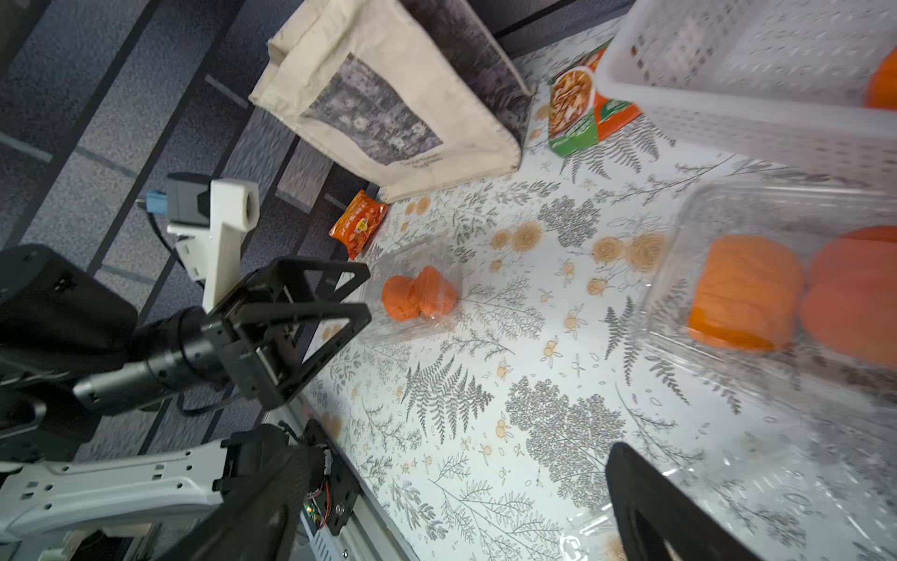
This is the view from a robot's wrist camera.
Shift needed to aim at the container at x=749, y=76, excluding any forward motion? right 11.0 inches, up 4.7 inches
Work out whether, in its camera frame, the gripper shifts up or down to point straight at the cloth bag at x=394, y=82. up
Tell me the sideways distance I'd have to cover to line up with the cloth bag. left 3.1 inches
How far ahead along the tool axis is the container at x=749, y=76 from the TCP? 11.4 inches
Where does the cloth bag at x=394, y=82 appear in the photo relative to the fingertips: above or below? above
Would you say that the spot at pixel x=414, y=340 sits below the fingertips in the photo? no
